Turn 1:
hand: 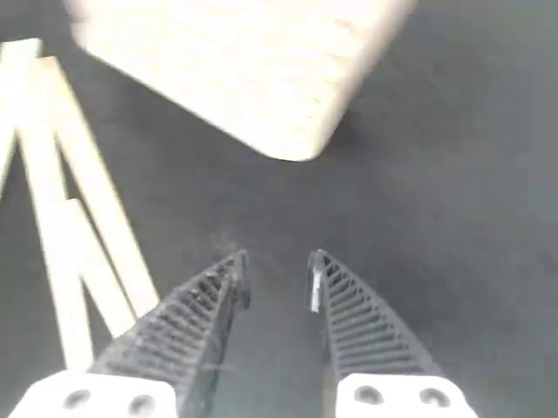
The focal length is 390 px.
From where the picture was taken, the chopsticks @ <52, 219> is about 20 centimeters away.
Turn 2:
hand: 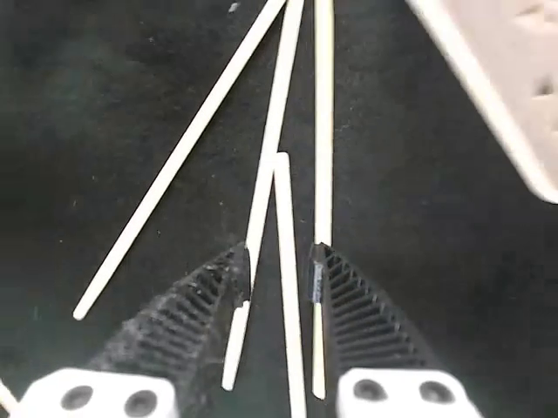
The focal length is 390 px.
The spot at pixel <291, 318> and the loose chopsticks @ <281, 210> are 5 centimeters apart.
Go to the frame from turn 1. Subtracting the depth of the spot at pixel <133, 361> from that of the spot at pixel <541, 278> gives 15 centimeters.
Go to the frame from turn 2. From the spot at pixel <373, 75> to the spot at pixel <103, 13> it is 12 centimeters.
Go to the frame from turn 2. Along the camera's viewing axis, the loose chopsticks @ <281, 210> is 18 centimeters out.
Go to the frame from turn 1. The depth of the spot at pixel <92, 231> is 20 centimeters.
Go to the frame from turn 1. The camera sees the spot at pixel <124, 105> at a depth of 22 centimeters.
